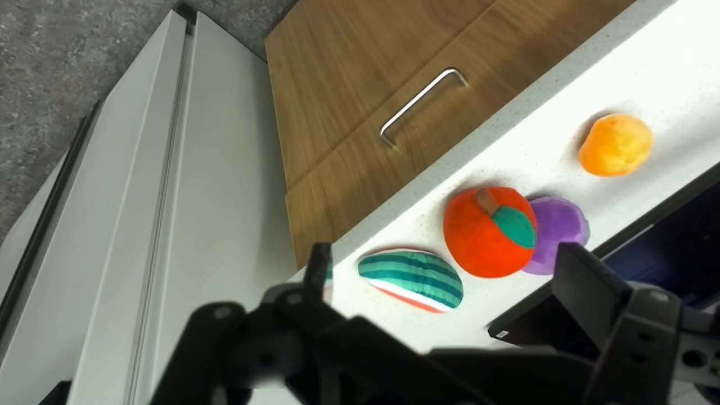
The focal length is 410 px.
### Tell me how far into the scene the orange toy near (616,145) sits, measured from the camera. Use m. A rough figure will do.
Roughly 0.33 m from the viewpoint.

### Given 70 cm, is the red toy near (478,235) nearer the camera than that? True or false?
true

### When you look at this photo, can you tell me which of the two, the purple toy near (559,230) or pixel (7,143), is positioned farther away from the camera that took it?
Pixel (7,143) is deeper.

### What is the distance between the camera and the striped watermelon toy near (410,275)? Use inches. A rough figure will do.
The camera is 15 in from the striped watermelon toy near (410,275).

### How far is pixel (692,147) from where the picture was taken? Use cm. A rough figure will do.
About 41 cm from the camera.

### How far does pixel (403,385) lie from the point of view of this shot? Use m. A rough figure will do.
0.08 m from the camera.

